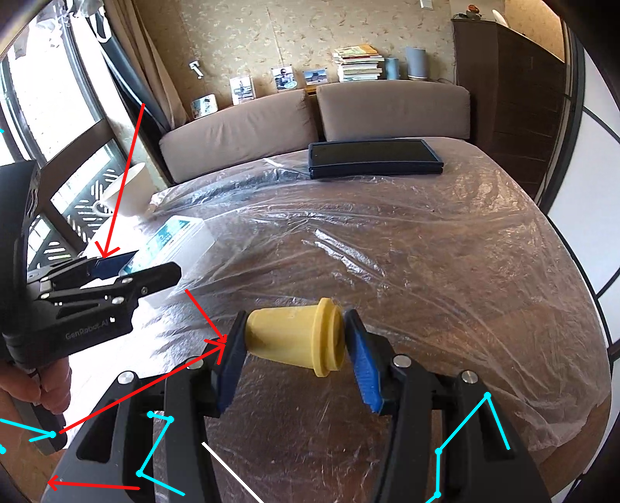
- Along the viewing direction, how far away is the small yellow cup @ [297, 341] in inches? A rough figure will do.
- 4 in.
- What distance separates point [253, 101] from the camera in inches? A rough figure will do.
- 41 in.
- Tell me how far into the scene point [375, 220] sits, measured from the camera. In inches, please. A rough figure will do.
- 8 in.
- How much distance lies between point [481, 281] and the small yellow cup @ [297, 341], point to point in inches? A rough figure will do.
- 6 in.
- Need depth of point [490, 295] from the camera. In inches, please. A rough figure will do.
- 5 in.
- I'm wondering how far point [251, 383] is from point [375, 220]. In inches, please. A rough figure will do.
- 6 in.
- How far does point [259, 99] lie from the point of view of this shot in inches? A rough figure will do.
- 41 in.
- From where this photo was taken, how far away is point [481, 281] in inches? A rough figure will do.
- 6 in.
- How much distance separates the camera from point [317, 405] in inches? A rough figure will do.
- 5 in.
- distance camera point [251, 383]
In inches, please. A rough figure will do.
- 5 in.
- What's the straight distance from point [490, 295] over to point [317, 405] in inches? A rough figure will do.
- 6 in.
